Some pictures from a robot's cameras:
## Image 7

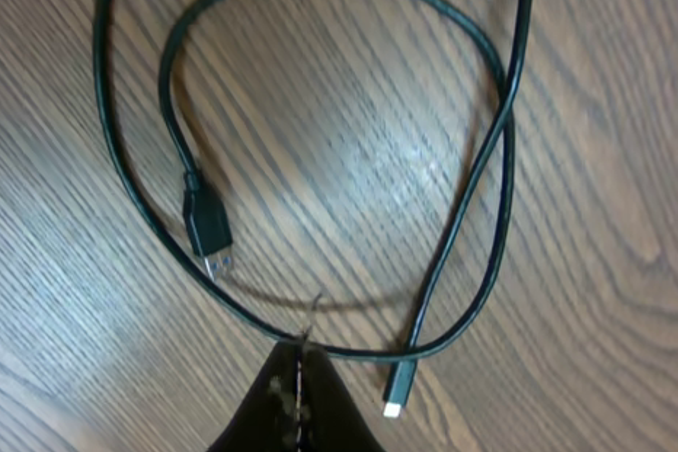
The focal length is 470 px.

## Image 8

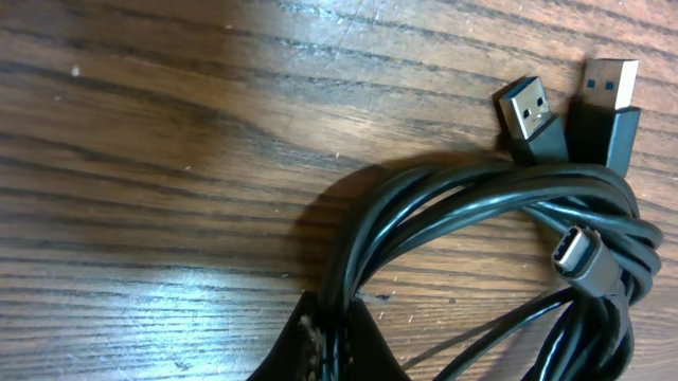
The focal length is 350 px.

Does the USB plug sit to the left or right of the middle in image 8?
right

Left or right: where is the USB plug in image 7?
left

